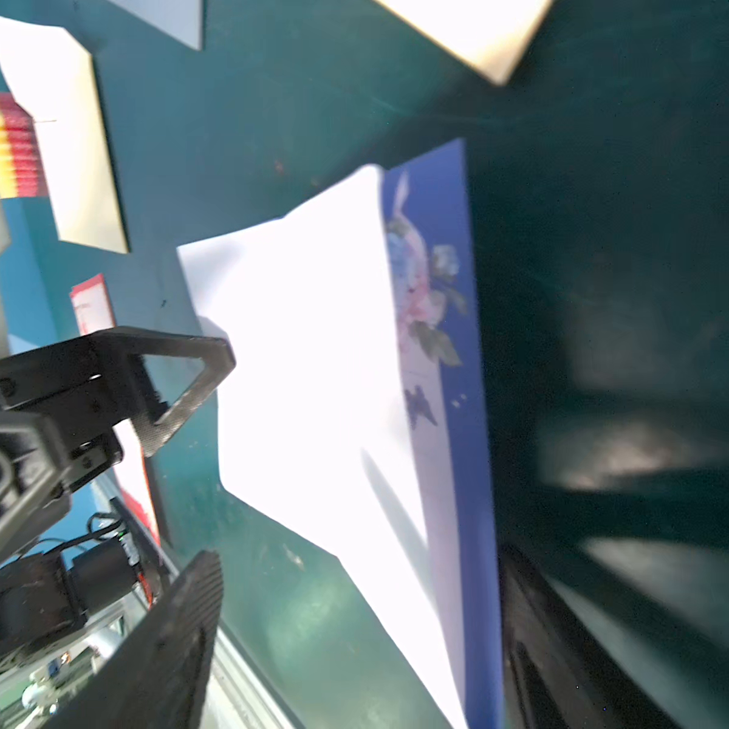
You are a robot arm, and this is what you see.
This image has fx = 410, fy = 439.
Move the end effector until it points at the paper located at column 47, row 64 — how far in each direction, sideways and vertical? Give it in cm. A rough figure will do. Answer in a sentence.
=> Shift 22cm to the left and 12cm up.
How much more forward travel do the fingers need to be level with the paper located at column 47, row 64? Give it in cm. A rough figure will do. Answer in a sentence.
=> I'd say 28cm.
